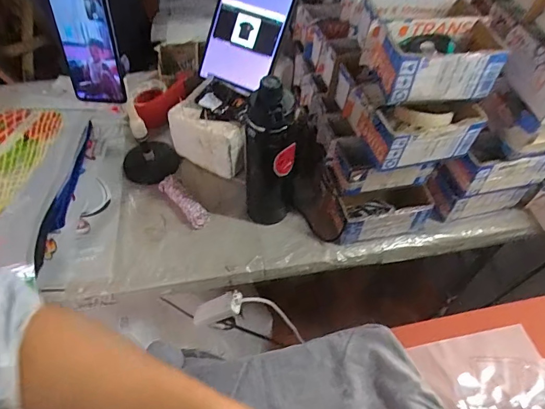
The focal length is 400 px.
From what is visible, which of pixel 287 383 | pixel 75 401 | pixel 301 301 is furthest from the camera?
pixel 301 301

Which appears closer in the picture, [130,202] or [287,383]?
[287,383]

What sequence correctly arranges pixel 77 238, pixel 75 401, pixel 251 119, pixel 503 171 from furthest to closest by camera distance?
1. pixel 77 238
2. pixel 503 171
3. pixel 251 119
4. pixel 75 401

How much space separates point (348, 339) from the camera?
473 millimetres

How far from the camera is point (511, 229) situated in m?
0.76

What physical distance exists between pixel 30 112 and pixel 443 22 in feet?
2.37

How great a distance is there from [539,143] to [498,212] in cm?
19.6

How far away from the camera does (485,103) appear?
669 mm

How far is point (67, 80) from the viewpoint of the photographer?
932mm

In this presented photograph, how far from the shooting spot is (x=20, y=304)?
12.57 inches

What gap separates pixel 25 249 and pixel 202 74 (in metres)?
0.48

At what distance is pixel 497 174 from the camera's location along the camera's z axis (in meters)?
0.65

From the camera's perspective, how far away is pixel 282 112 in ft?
1.81

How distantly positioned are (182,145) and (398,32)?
0.45m

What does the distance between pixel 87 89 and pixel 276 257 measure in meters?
0.40

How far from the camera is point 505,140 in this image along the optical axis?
2.044 feet

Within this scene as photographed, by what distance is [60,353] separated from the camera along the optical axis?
0.983 ft

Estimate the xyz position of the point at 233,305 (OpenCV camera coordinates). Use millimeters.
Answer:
(-71, 185, 738)

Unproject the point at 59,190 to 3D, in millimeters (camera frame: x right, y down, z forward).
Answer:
(-369, -24, 697)

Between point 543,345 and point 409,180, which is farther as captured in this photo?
point 409,180

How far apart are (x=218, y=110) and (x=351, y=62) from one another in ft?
0.86

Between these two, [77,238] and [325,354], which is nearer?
[325,354]

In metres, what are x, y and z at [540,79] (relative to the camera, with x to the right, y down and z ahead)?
(0.365, -0.170, 0.547)
